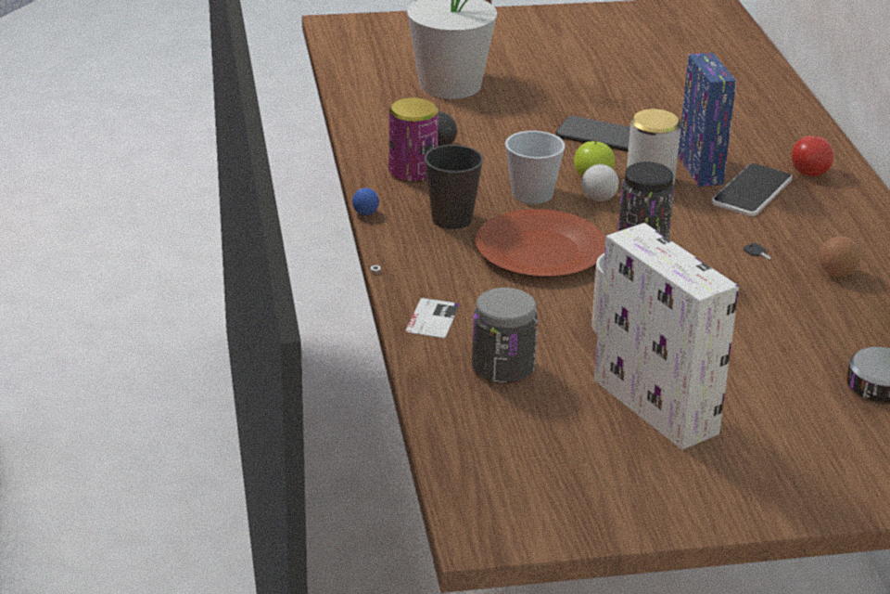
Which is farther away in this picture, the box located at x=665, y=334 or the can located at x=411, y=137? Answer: The can
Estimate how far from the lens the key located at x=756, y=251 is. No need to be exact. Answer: Around 2.5 meters
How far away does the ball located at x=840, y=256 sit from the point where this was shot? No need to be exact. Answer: Around 2.4 meters
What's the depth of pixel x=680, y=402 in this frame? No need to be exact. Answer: Around 2.1 meters
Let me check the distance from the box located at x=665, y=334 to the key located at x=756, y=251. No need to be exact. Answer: Around 0.5 meters
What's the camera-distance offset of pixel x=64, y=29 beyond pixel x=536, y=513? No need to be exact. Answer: Around 2.8 meters
